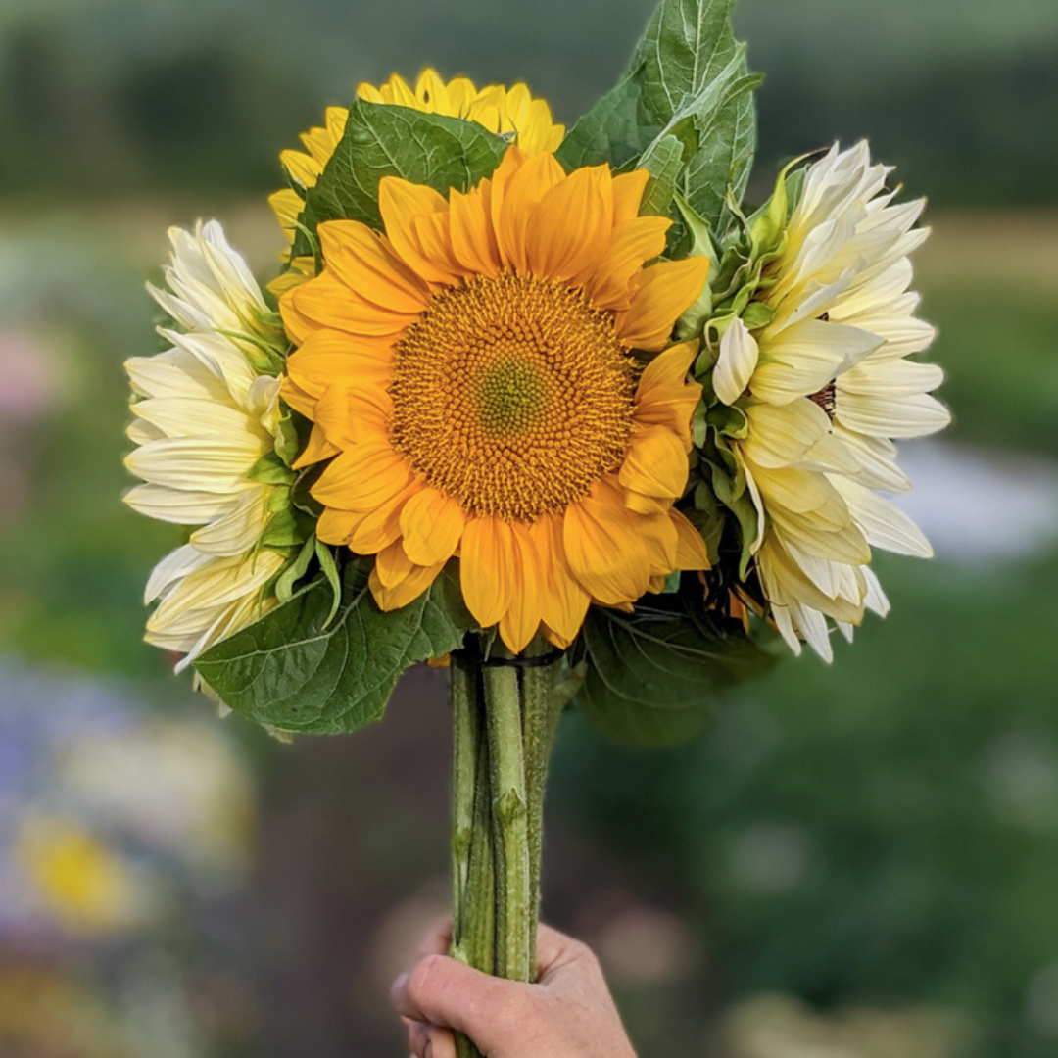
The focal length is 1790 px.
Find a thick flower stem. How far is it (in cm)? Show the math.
Pixel: (510, 824)
Opposite edges: (502, 665), (516, 979)
Size in the image = √((516 − 502)² + (979 − 665)²) = 314 px
True size ≈ 10.3 cm
Depth = focal length × true size / size in the image = 1790 × 10.3 / 314 = 58.7 cm
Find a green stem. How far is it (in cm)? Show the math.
Pixel: (538, 761)
Opposite edges: (534, 967), (541, 644)
Size in the image = √((541 − 534)² + (967 − 644)²) = 323 px
True size ≈ 10.9 cm
Depth = focal length × true size / size in the image = 1790 × 10.9 / 323 = 60.4 cm
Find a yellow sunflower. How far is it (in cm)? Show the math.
Pixel: (501, 393)
Opposite edges: (471, 194), (555, 643)
Size in the image = √((555 − 471)² + (643 − 194)²) = 457 px
True size ≈ 13.5 cm
Depth = focal length × true size / size in the image = 1790 × 13.5 / 457 = 52.9 cm
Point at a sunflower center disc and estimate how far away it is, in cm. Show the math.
Pixel: (512, 396)
Opposite edges: (396, 356), (626, 436)
Size in the image = √((626 − 396)² + (436 − 356)²) = 244 px
True size ≈ 7.3 cm
Depth = focal length × true size / size in the image = 1790 × 7.3 / 244 = 53.6 cm
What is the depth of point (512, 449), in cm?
53.3
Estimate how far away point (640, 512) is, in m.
0.519
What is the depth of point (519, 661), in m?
0.577
